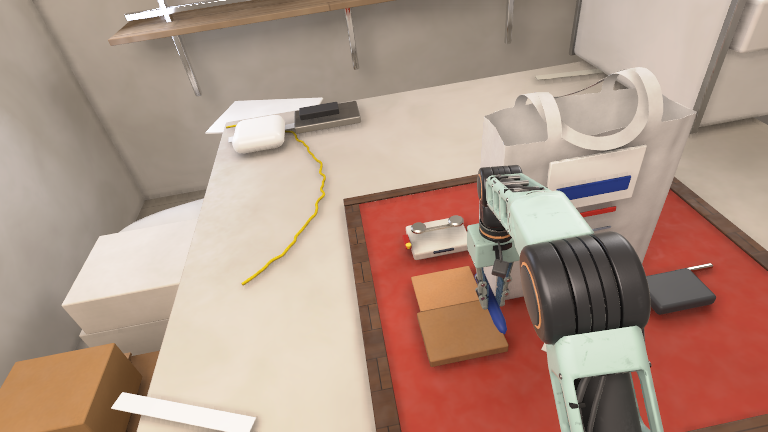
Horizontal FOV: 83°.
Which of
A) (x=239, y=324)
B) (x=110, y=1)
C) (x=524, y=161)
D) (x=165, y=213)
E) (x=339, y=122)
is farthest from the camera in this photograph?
(x=110, y=1)

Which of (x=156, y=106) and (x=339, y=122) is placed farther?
(x=156, y=106)

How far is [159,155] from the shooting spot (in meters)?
2.894

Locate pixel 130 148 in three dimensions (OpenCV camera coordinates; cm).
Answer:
(-164.3, -43.7, 283.4)

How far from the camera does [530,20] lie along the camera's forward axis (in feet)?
8.963

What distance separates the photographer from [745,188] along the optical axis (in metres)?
1.347

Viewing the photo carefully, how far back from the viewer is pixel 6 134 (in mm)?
1930

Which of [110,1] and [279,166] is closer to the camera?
[279,166]

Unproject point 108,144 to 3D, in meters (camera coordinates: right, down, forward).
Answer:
(-1.726, -0.448, 2.740)

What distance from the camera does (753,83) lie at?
1.536 meters

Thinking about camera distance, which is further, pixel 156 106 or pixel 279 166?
pixel 156 106

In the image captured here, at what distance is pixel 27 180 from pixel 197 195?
1099 millimetres

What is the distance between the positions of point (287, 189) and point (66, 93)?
5.574ft

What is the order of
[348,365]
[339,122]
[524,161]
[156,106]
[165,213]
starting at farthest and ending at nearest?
[156,106]
[165,213]
[339,122]
[348,365]
[524,161]

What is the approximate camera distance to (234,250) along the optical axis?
138.9cm

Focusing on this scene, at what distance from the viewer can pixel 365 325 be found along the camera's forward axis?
108.1cm

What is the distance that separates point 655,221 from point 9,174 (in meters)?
2.437

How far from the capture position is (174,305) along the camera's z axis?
48.55 inches

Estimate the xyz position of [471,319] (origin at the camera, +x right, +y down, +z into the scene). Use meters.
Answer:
(0.207, 0.245, 1.036)

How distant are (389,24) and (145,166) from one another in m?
1.847

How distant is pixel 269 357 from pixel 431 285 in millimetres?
439

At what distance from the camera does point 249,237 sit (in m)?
1.432

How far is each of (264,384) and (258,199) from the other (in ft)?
2.502
